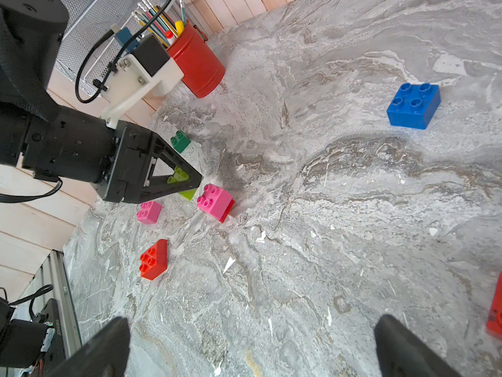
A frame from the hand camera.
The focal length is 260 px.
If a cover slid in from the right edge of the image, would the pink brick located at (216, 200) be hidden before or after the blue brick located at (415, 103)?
after

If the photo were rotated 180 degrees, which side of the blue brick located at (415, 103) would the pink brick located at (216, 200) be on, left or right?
right

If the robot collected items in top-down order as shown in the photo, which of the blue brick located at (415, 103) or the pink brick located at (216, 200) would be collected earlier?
the blue brick

